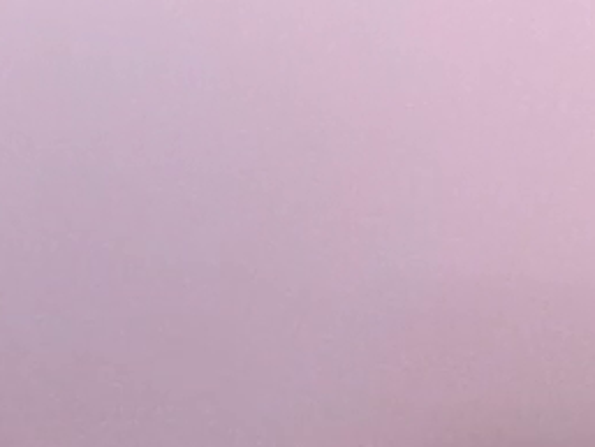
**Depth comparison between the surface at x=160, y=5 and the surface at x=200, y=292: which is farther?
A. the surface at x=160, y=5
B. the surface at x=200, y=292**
B

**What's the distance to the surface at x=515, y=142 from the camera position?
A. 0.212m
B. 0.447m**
B

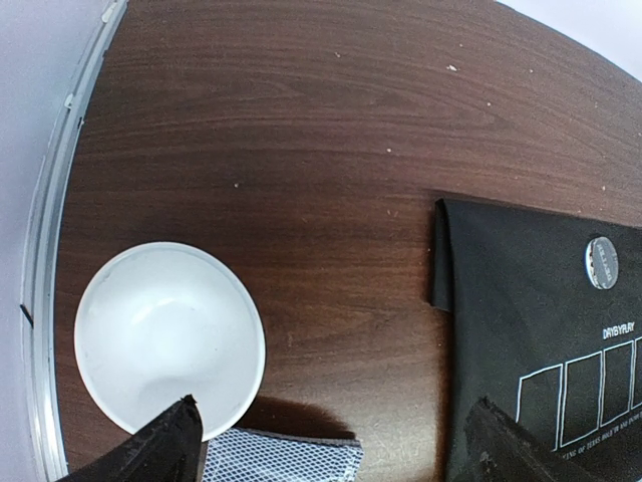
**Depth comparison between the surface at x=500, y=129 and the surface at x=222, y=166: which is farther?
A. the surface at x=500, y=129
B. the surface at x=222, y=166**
A

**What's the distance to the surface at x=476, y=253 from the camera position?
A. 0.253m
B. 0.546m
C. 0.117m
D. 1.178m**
A

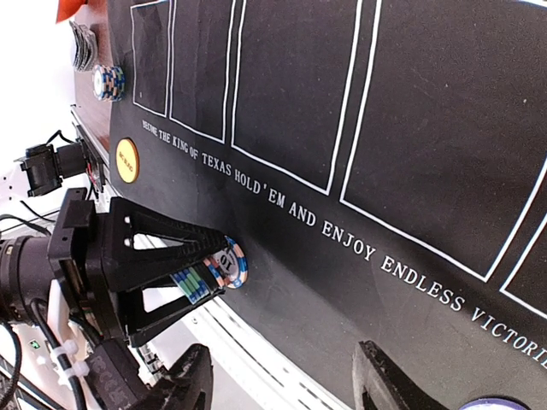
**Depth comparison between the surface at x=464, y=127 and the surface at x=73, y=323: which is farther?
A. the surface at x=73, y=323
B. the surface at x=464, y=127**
A

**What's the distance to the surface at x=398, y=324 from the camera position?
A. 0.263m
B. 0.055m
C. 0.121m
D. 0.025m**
C

